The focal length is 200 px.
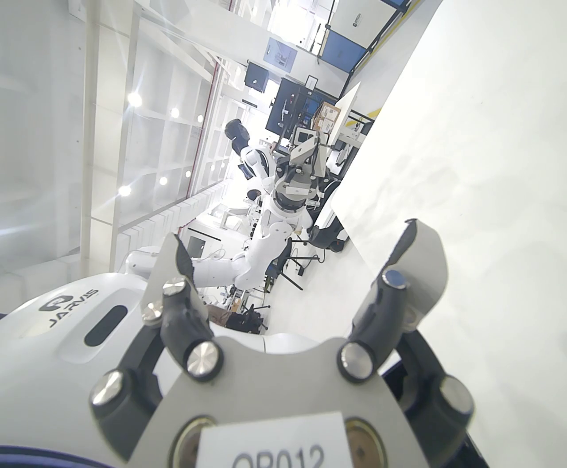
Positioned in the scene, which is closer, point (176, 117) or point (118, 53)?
point (118, 53)

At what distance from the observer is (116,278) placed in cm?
37.3

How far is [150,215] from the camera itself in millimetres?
4361

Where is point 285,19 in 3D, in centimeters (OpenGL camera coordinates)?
(-26.0, 420.1, -415.2)

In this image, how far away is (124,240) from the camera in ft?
12.053

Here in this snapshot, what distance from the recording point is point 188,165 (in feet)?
16.428

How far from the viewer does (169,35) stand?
3390 mm

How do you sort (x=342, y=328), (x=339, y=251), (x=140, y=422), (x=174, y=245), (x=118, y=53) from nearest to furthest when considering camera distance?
(x=140, y=422), (x=174, y=245), (x=342, y=328), (x=339, y=251), (x=118, y=53)

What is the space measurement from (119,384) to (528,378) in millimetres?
225

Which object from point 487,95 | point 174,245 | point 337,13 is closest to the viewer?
point 174,245

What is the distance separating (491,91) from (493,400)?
0.321m

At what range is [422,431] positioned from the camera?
6.1 centimetres

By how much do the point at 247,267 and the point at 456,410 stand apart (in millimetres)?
558

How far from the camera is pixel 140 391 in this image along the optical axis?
0.210 feet

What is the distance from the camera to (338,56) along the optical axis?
3.918 m

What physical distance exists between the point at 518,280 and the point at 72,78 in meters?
4.477

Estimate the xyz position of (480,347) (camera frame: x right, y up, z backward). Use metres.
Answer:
(0.150, -0.105, -0.161)

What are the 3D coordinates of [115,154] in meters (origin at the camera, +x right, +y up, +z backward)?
(-2.861, 1.020, -3.094)

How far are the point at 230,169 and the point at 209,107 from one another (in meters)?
1.579

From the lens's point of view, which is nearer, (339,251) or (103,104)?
(339,251)

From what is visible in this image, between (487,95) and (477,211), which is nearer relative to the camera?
(477,211)

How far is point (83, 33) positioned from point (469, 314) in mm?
4561

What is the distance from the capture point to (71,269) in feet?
11.538
